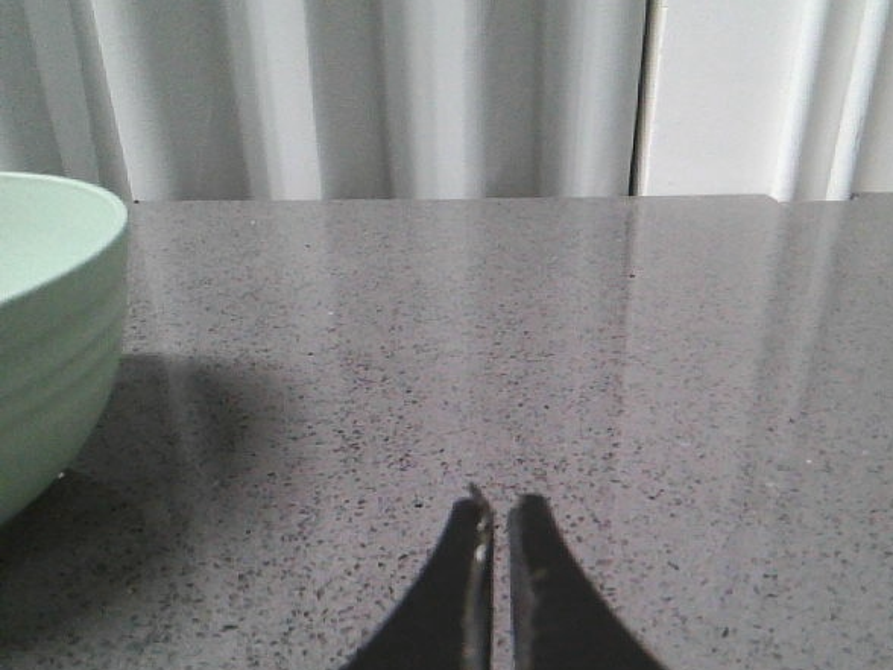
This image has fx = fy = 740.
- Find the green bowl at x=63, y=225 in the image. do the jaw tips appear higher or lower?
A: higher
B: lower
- B: lower
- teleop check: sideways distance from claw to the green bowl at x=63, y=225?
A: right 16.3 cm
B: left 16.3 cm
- B: left 16.3 cm
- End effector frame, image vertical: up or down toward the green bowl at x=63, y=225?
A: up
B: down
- A: up
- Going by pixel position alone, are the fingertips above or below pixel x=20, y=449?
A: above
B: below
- B: below
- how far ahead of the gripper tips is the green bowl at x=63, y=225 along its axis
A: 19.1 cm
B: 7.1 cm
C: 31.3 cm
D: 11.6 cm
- A: 19.1 cm
